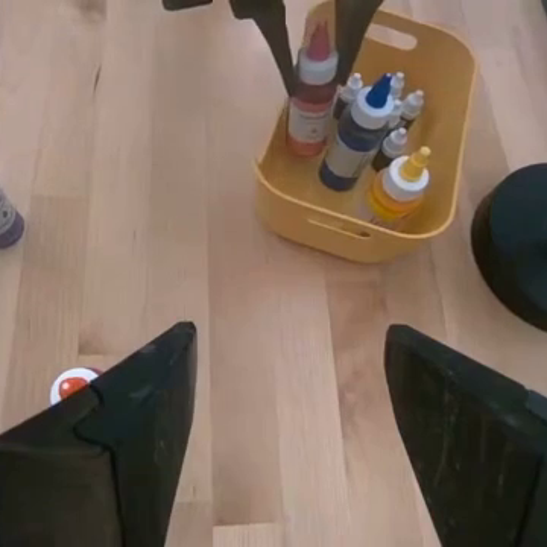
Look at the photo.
**Question:** How wide is the blue-capped bottle near (x=362, y=128), for grasping purposes?
(A) 3.4 cm
(B) 7.3 cm
(C) 5.0 cm
**Answer:** (A)

**Question:** Quick one: depth of the yellow tray?
(A) 34.0 cm
(B) 74.6 cm
(C) 50.4 cm
(D) 22.9 cm
**Answer:** (A)

